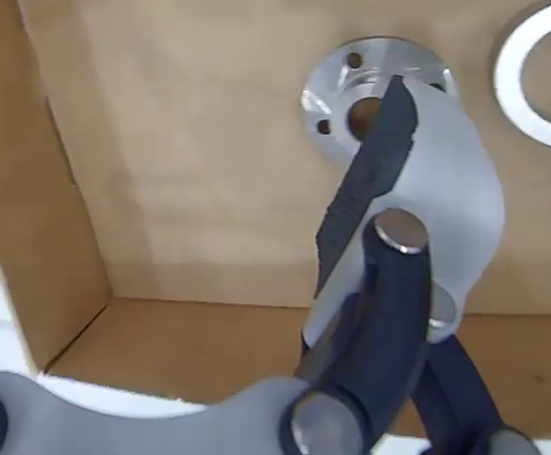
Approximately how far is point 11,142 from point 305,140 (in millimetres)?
144

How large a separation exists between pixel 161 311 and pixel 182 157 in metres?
0.086

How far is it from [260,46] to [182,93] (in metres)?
0.046

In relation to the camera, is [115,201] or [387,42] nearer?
[387,42]

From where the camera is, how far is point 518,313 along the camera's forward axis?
0.736ft

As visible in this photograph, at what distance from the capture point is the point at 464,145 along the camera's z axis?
3.86 inches

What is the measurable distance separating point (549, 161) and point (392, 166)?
0.127m

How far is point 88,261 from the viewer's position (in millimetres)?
271

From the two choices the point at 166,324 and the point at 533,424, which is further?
the point at 166,324

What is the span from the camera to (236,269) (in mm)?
257

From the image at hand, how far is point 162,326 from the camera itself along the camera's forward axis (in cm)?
25.9

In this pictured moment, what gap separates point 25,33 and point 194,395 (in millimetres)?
194

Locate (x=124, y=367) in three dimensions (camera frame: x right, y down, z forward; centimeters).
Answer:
(-7.2, 6.6, 23.6)

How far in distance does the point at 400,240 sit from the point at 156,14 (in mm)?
173

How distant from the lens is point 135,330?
0.259 metres

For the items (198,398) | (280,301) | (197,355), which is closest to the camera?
(198,398)

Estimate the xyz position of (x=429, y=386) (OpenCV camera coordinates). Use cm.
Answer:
(2.3, 2.5, 9.4)

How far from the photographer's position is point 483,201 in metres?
0.095

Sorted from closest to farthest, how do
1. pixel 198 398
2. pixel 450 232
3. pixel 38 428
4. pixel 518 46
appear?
pixel 38 428, pixel 450 232, pixel 518 46, pixel 198 398

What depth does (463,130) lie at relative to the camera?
10.0 cm

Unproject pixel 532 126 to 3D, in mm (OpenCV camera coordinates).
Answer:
(83, -33, 176)

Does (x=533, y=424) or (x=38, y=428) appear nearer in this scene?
(x=38, y=428)

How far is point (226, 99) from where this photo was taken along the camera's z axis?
21.7 centimetres
